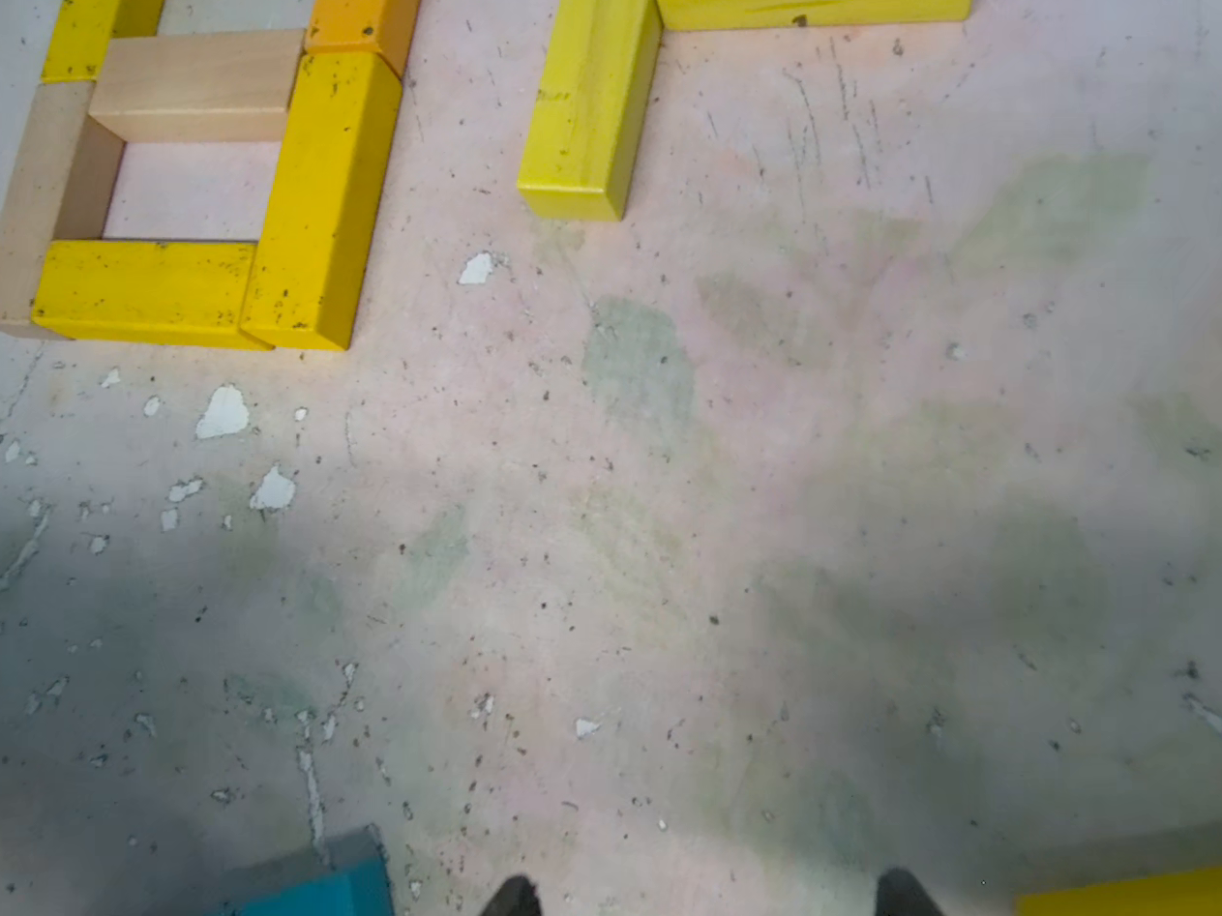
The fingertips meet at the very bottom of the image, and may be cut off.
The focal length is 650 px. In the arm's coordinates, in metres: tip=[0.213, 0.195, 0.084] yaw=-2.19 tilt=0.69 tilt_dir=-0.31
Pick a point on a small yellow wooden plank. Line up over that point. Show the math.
Small yellow wooden plank: pixel (602, 45)
Where the gripper would land: (766, 799)
Gap right in the picture: about -0.043 m
Gap up in the picture: about 0.200 m
Picture right, in the arm's axes = (cos(yaw), sin(yaw)) = (cos(-2.19), sin(-2.19)) = (-0.580, -0.814)
Picture up, in the arm's axes = (-sin(yaw), cos(yaw)) = (0.814, -0.580)
Move = gap right * picture right + gap up * picture up = -0.043 * (-0.580, -0.814) + 0.200 * (0.814, -0.580) = (0.188, -0.081) m
Target = tip + move = (0.213, 0.195) + (0.188, -0.081) = (0.401, 0.114) m
Length of the move = sqrt(0.188^2 + (-0.081)^2) = 0.205 m
Already lined up (within 0.02 m)? 0.205 >= 0.02, so no
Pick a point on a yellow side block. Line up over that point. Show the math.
Yellow side block: pixel (132, 292)
Where the gripper would land: (766, 799)
Gap right in the picture: about -0.212 m
Gap up in the picture: about 0.146 m
Picture right, in the arm's axes = (cos(yaw), sin(yaw)) = (cos(-2.19), sin(-2.19)) = (-0.580, -0.814)
Picture up, in the arm's axes = (-sin(yaw), cos(yaw)) = (0.814, -0.580)
Move = gap right * picture right + gap up * picture up = -0.212 * (-0.580, -0.814) + 0.146 * (0.814, -0.580) = (0.242, 0.088) m
Target = tip + move = (0.213, 0.195) + (0.242, 0.088) = (0.455, 0.283) m
Length of the move = sqrt(0.242^2 + 0.088^2) = 0.258 m
Already lined up (within 0.02 m)? 0.258 >= 0.02, so no
